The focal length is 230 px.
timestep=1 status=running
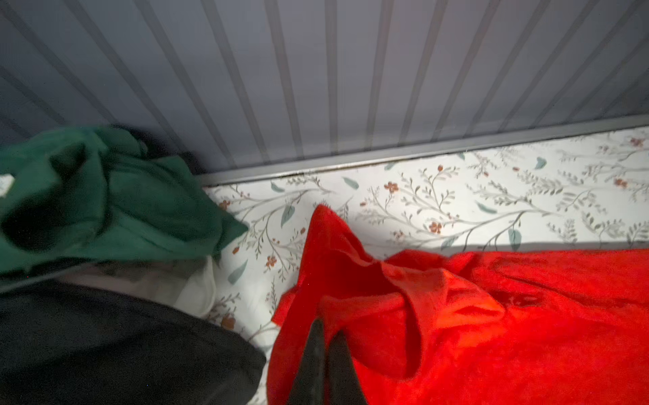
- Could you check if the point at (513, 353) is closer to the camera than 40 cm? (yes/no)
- yes
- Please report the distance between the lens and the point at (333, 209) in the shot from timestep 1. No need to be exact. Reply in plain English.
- The picture puts the point at (333, 209) in the shot from timestep 1 at a depth of 31 cm.
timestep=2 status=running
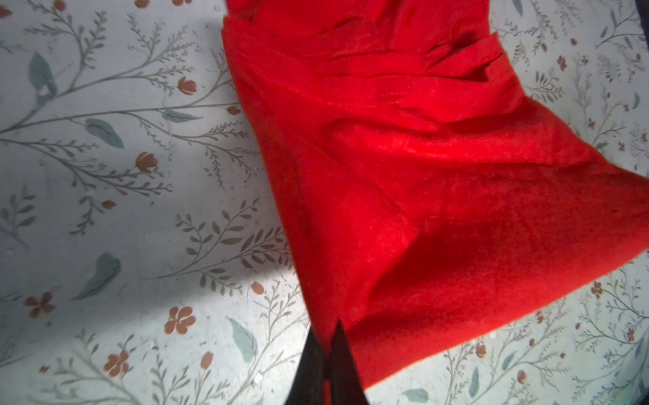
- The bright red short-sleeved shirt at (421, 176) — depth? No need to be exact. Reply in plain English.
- In camera coordinates, the bright red short-sleeved shirt at (421, 176) has a depth of 17 cm.
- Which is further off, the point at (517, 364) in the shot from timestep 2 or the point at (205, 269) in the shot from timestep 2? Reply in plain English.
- Measured from the camera, the farther of the point at (517, 364) in the shot from timestep 2 and the point at (205, 269) in the shot from timestep 2 is the point at (517, 364) in the shot from timestep 2.
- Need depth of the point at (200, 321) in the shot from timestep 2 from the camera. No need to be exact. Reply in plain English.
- The point at (200, 321) in the shot from timestep 2 appears at a camera distance of 14 cm.
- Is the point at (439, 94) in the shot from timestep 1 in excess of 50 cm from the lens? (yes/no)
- no
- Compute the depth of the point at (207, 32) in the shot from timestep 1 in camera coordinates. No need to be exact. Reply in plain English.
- The range from the camera to the point at (207, 32) in the shot from timestep 1 is 23 cm.
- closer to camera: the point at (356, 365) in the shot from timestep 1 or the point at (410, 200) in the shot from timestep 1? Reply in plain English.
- Between the point at (410, 200) in the shot from timestep 1 and the point at (356, 365) in the shot from timestep 1, the nearer to the camera turns out to be the point at (356, 365) in the shot from timestep 1.
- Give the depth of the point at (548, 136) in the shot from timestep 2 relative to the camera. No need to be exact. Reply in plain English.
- The point at (548, 136) in the shot from timestep 2 sits 18 cm from the camera.
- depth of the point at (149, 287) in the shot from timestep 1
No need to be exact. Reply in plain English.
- The scene depth at the point at (149, 287) in the shot from timestep 1 is 23 cm.
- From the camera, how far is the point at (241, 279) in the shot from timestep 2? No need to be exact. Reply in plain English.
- Along the camera's viewing axis, the point at (241, 279) in the shot from timestep 2 is 15 cm out.
